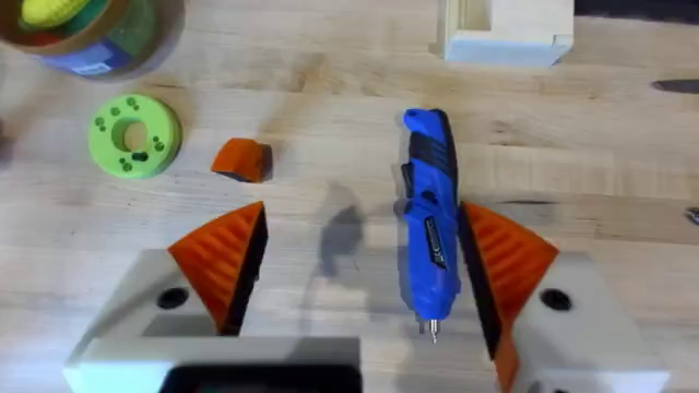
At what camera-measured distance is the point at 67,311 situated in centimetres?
41.6

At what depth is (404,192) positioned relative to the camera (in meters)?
0.419

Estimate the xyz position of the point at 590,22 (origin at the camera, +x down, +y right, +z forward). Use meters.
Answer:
(-0.182, 0.255, 0.431)

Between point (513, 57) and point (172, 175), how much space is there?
378 mm

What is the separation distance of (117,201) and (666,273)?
22.58 inches

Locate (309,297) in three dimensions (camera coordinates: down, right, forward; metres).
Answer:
(0.110, -0.046, 0.410)

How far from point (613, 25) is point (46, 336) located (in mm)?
684

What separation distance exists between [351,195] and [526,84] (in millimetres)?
222

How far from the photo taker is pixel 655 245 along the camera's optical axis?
40.7 cm

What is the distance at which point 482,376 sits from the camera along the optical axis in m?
0.399

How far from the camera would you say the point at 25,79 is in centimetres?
44.1

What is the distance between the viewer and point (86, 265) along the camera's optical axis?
0.420m

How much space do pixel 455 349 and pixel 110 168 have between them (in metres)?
0.396

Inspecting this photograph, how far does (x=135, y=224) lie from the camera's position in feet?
1.386

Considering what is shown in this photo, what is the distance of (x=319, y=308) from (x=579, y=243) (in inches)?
10.79

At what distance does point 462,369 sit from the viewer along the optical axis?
0.400 metres

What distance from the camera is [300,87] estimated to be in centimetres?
43.2

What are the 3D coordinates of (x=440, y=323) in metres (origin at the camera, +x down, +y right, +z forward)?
(0.135, 0.087, 0.405)
